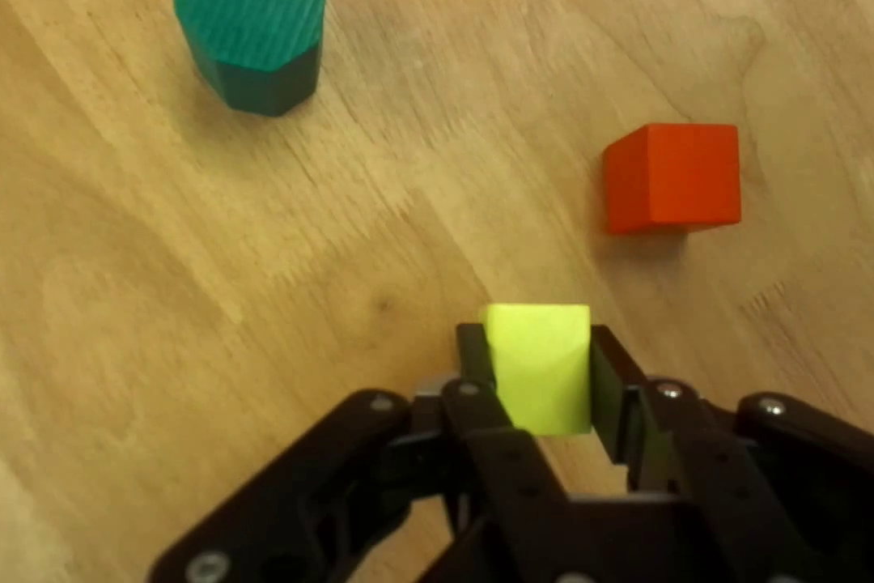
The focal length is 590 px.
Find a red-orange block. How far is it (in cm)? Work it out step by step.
Location: (685, 177)
Edge pixels: (669, 124), (673, 229)
Size in pixels = √((673 − 669)² + (229 − 124)²) = 105 px
Physical size ≈ 3.3 cm
Depth = focal length × physical size / size in pixels = 590 × 3.3 / 105 = 18.5 cm
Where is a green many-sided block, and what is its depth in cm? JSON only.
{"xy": [256, 57], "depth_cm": 15.4}
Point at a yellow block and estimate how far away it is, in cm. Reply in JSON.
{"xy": [539, 373], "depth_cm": 14.8}
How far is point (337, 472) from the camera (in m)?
0.10
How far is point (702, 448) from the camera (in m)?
0.10
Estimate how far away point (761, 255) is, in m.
0.23
